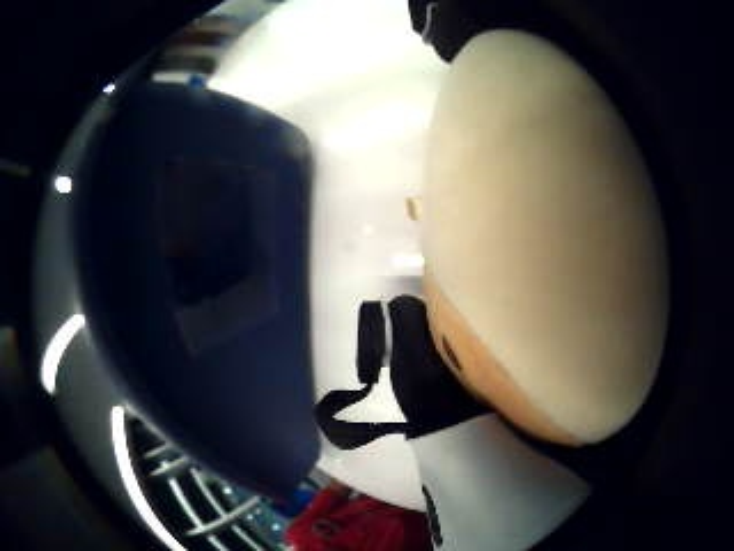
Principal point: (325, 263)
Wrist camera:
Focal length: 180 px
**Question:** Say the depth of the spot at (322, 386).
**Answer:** roughly 13.3 centimeters

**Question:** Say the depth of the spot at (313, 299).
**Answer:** roughly 12.3 centimeters

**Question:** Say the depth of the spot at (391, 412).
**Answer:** roughly 10.9 centimeters

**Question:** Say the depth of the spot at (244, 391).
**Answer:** roughly 7.3 centimeters

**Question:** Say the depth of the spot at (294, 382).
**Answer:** roughly 11.0 centimeters

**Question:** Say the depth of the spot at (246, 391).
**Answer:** roughly 7.5 centimeters

